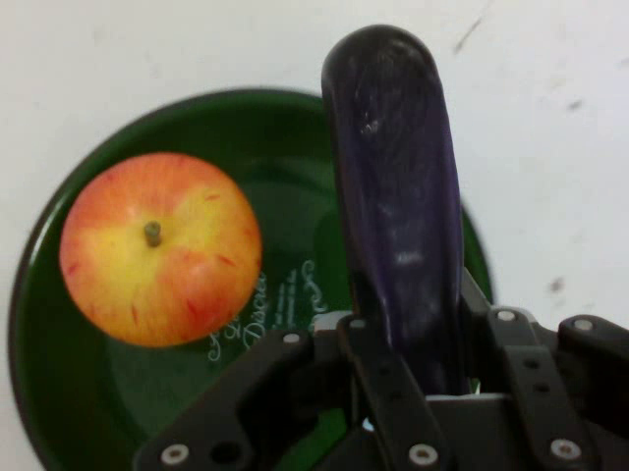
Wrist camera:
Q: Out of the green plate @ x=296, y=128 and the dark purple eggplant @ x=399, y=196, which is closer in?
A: the dark purple eggplant
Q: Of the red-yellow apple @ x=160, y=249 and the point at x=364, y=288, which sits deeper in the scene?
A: the red-yellow apple @ x=160, y=249
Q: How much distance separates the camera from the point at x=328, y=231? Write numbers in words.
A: three hundred eight millimetres
